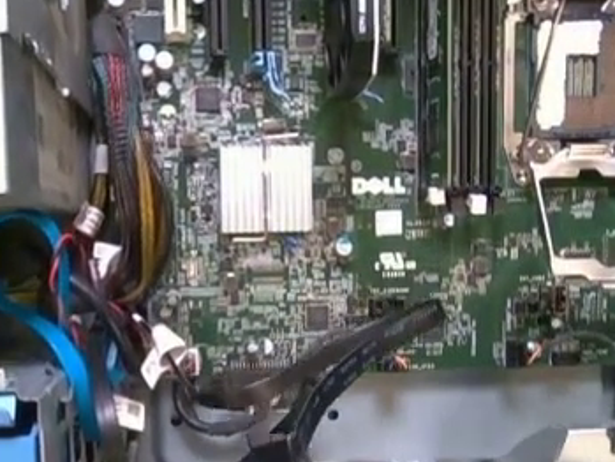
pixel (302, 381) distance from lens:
33 centimetres
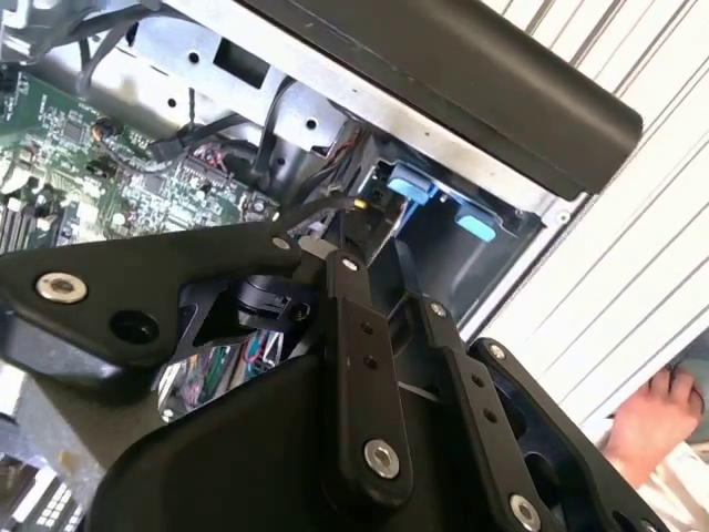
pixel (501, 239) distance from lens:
20 centimetres
